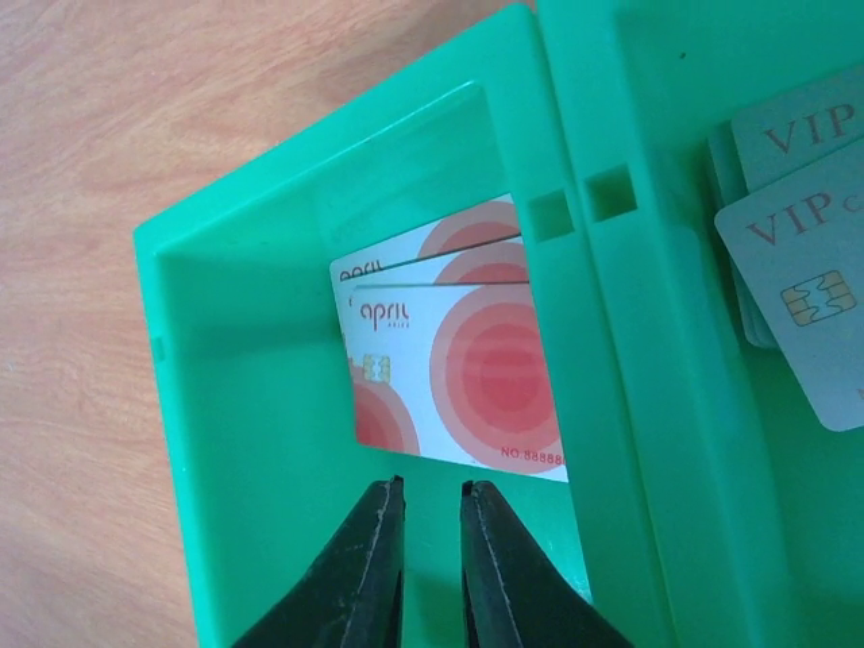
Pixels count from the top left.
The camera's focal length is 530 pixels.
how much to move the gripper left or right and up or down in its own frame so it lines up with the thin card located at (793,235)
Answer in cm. Right by 7.7 cm, then up by 3.9 cm.
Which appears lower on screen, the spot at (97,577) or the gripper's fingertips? The spot at (97,577).
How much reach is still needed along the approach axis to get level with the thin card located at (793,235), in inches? 1.5 in.
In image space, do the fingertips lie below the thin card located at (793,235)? Yes.
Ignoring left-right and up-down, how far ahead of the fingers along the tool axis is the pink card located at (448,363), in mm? 70 mm.
